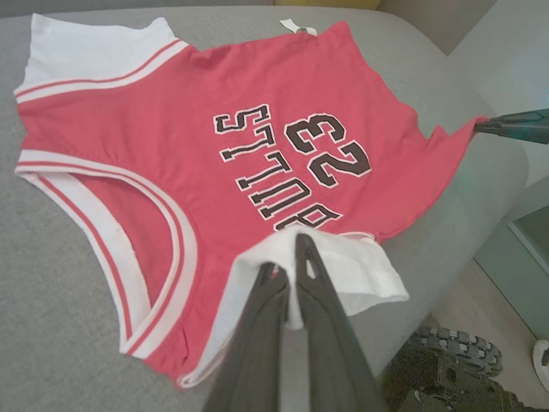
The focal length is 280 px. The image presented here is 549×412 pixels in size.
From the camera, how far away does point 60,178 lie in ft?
0.695

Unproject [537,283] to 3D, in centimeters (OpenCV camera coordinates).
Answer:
(75.1, 22.1, 72.1)

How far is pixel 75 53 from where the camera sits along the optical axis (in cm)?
27.4

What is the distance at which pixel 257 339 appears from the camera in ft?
0.208

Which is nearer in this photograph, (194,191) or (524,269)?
(194,191)

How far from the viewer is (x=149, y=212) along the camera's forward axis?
0.220 meters

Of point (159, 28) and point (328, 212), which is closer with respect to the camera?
point (328, 212)

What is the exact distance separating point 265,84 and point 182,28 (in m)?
0.126

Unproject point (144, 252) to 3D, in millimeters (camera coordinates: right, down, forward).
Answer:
(-93, 33, 206)

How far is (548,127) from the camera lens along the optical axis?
0.870ft

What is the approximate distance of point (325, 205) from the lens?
277 mm

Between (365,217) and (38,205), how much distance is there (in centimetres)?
26.5

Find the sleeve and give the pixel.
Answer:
(366, 274)

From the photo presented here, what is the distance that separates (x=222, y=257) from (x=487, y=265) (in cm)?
94.1

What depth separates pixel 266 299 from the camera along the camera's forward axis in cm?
7.4

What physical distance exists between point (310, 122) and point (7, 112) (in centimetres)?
26.9

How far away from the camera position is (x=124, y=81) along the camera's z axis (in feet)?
0.884

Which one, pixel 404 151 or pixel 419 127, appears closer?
pixel 404 151
